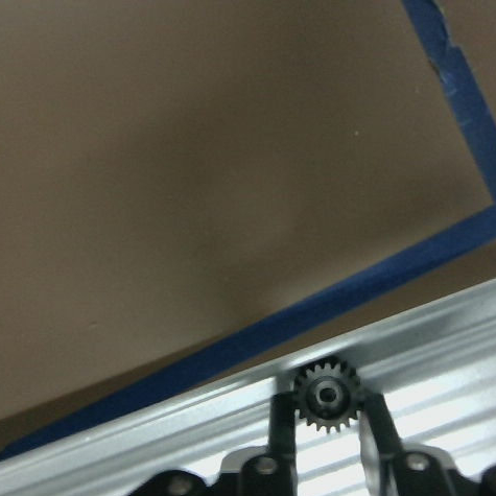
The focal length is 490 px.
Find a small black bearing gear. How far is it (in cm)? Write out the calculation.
Position in the image: (327, 385)
Edge pixels: (324, 359), (332, 427)
Apparent size = √((332 - 324)² + (427 - 359)²) = 68 px
Actual size ≈ 2.0 cm
Distance = focal length · actual size / apparent size = 490 · 2.0 / 68 = 14.4 cm
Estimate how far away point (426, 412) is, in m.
0.157
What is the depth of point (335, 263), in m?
0.153
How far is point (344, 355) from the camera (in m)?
0.152
